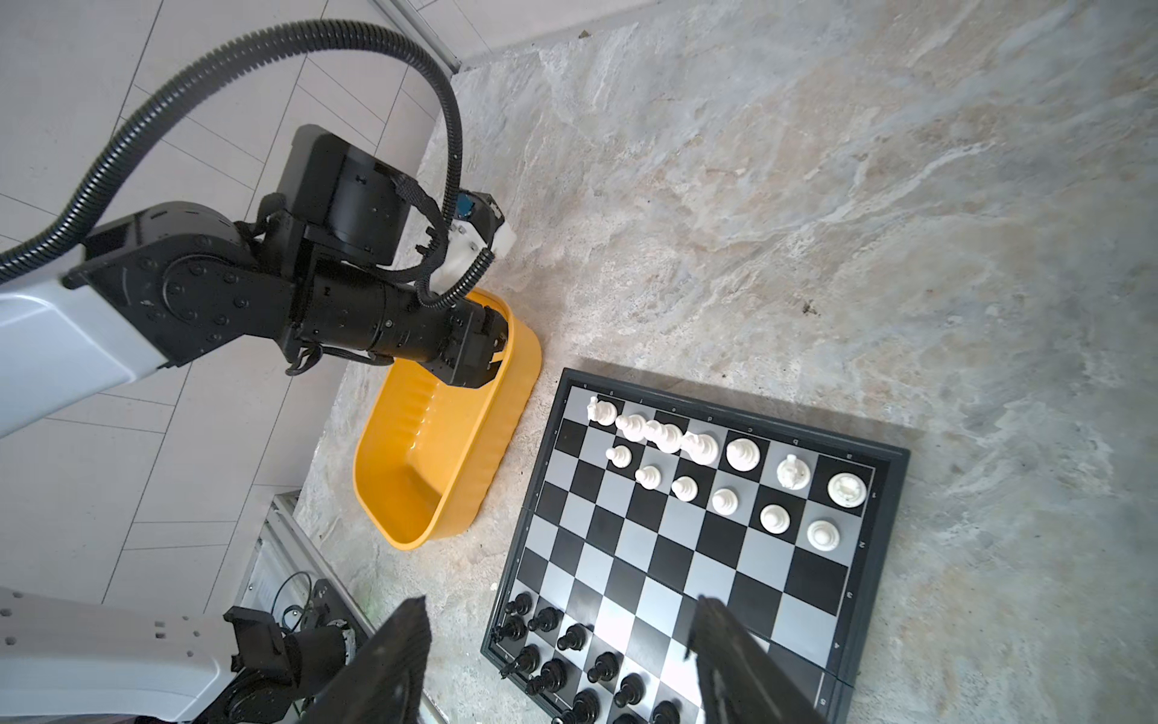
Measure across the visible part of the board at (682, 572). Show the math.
Actual size ≈ 25.3 cm
Endpoints: (515, 532), (869, 617)
Apparent size = √((869 − 515)² + (617 − 532)²) = 364 px
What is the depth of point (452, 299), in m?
0.309
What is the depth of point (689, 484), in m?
0.287
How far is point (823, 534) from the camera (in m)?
0.238
